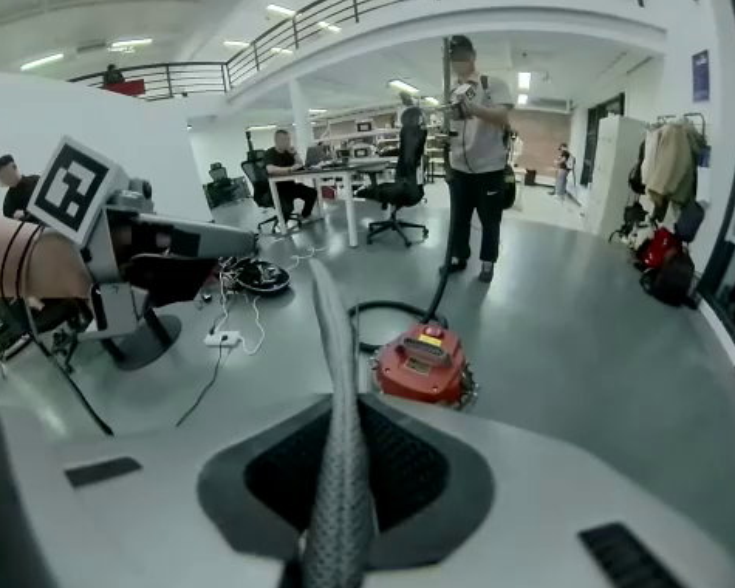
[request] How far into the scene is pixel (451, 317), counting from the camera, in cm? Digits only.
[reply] 137.3
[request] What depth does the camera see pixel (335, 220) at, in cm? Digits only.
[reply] 311.1
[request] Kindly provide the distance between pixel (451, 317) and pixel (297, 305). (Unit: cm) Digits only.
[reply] 99.0
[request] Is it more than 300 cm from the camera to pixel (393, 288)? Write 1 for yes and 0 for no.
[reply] 0
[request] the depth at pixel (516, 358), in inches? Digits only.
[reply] 42.4
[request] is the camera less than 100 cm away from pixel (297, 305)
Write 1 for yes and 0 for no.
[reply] 0
